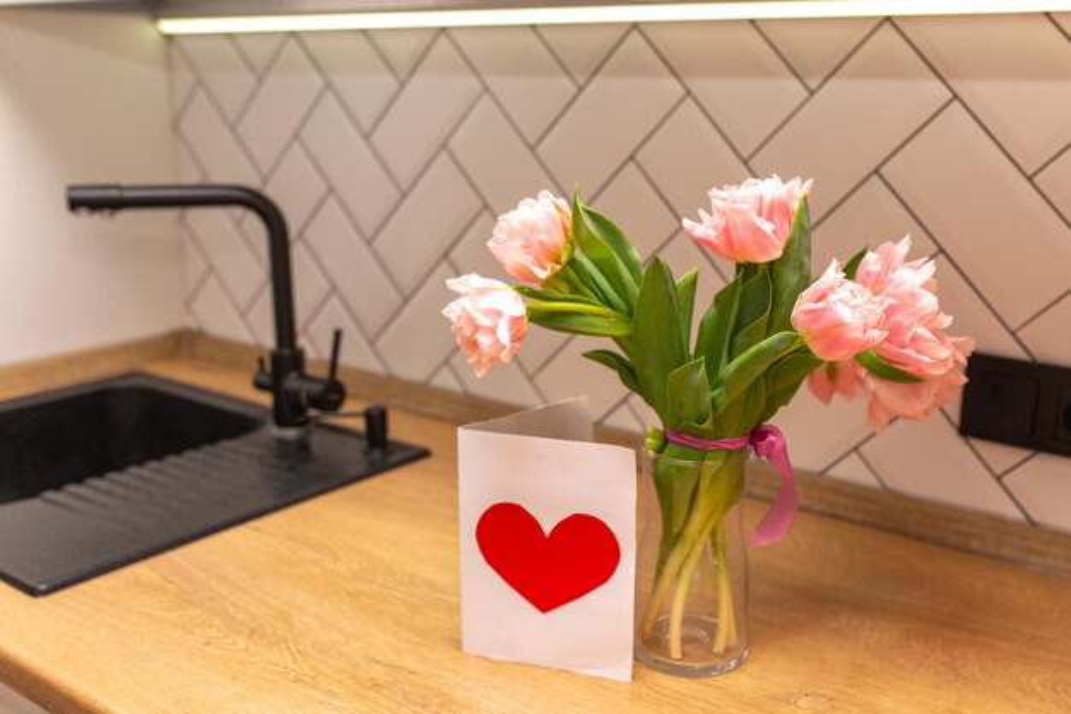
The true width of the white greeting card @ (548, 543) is 0.15 meters.
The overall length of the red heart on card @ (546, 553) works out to 0.12 meters.
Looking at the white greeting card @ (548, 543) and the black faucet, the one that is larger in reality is the black faucet.
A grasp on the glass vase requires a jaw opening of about 0.09 meters.
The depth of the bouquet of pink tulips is 1.44 meters.
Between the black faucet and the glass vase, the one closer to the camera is the glass vase.
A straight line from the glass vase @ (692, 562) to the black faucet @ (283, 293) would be 0.79 meters long.
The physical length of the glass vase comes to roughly 0.19 meters.
